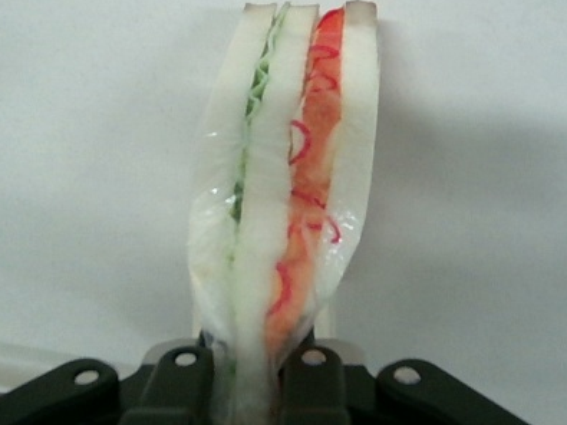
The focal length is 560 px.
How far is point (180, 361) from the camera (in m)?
0.116
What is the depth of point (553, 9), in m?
0.211
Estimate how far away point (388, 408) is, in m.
0.105
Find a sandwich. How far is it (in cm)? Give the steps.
Location: (282, 201)
Edge pixels: (190, 222), (357, 245)
Apparent size = sqrt((357 - 190)**2 + (245 - 222)**2) = 169 px
Real size ~ 4.2 cm
Depth = focal length * real size / apparent size = 560 * 4.2 / 169 = 13.9 cm
